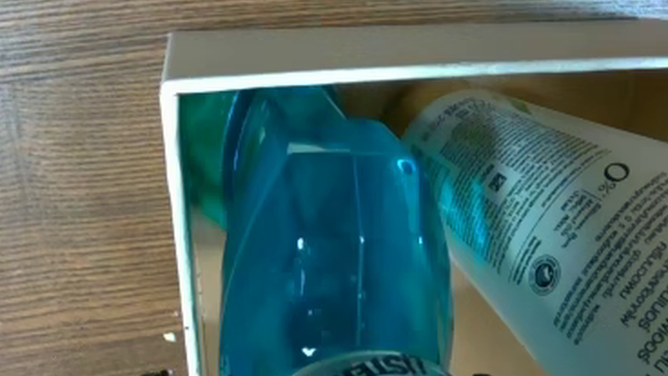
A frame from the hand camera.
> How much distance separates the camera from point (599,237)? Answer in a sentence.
As far as I can tell, point (599,237) is 118 mm from the camera.
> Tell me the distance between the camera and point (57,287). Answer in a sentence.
Point (57,287) appears at a camera distance of 215 mm.
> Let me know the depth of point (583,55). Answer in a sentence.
The distance from the camera to point (583,55) is 134 mm.
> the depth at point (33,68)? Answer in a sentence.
Seen from the camera, point (33,68) lies at a depth of 188 mm.
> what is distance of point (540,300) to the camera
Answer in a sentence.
Point (540,300) has a depth from the camera of 128 mm.
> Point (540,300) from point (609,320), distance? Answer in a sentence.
The real-world distance between point (540,300) and point (609,320) is approximately 19 mm.
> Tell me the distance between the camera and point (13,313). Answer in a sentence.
The range from the camera to point (13,313) is 215 mm.
